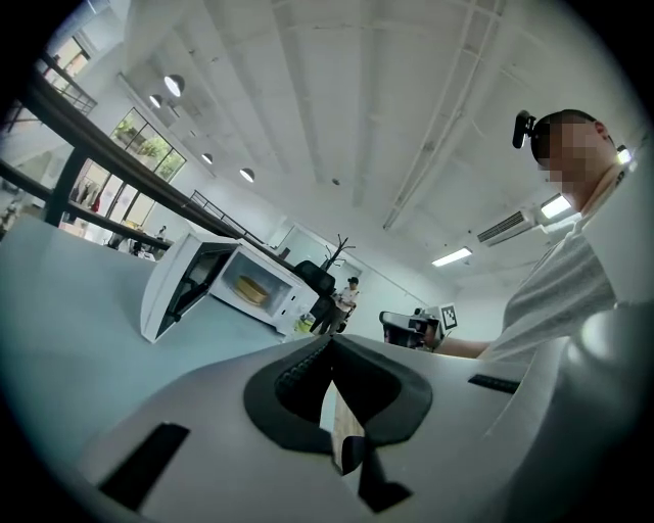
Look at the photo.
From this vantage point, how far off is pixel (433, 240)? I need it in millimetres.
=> 3431
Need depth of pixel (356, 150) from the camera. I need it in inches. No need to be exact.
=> 108
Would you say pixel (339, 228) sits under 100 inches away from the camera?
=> no
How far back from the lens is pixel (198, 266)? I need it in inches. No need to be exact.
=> 11
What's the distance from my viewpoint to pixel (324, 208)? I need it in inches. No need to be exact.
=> 182
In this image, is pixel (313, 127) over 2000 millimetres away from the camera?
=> yes
